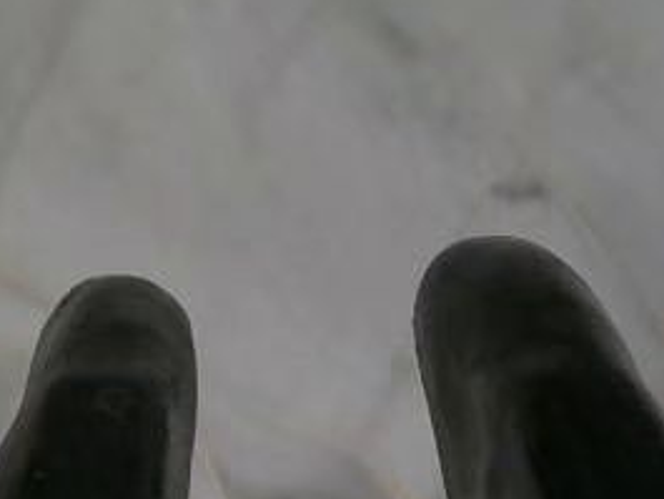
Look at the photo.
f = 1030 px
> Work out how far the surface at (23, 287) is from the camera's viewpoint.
26.7 inches
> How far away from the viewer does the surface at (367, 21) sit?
26.4 inches
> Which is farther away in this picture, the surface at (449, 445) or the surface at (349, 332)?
the surface at (349, 332)
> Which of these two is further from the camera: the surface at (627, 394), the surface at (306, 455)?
the surface at (306, 455)
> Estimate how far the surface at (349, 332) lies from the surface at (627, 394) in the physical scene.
22.8 inches
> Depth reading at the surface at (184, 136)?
26.6 inches
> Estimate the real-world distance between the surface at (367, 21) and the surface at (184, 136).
5.6 inches
